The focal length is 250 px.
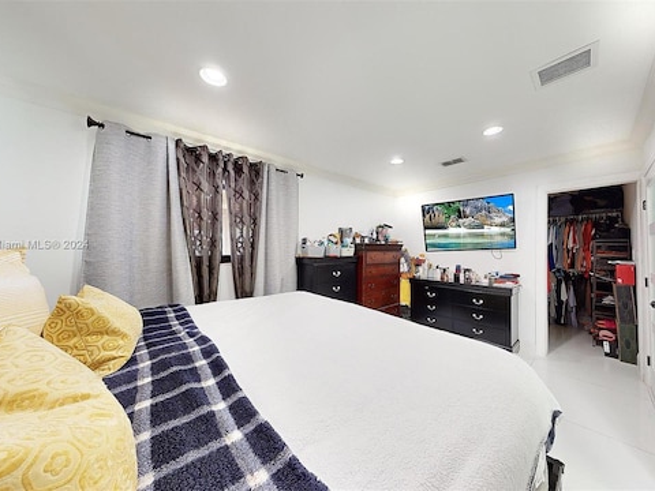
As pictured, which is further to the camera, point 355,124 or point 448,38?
point 355,124

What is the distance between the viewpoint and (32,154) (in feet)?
6.22

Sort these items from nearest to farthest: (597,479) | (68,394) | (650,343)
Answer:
(68,394)
(597,479)
(650,343)

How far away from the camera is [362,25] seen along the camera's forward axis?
46.6 inches

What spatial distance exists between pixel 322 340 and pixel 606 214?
4015 millimetres

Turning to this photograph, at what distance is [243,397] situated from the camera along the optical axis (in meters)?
0.79

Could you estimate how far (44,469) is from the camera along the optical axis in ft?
1.31

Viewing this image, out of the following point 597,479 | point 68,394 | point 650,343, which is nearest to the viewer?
point 68,394

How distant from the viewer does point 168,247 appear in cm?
227

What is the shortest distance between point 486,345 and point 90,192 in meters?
2.68

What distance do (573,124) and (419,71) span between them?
1.51 meters

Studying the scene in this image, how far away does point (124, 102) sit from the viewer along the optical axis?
1.99 meters

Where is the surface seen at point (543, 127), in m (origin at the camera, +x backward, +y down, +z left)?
(-1.92, -0.98, -1.82)

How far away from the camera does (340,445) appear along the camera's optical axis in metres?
0.62

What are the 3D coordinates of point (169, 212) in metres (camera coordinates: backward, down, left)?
(-2.24, -0.27, 1.27)

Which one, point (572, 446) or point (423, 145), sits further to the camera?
point (423, 145)

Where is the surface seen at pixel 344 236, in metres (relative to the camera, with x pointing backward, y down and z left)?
(-3.38, -0.12, -0.28)

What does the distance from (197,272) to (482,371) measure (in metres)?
2.29

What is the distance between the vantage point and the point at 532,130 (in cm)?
198

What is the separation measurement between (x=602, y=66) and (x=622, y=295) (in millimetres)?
2415

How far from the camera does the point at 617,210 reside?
9.08 feet

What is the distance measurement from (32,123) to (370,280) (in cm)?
308

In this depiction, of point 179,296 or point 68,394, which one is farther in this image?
point 179,296
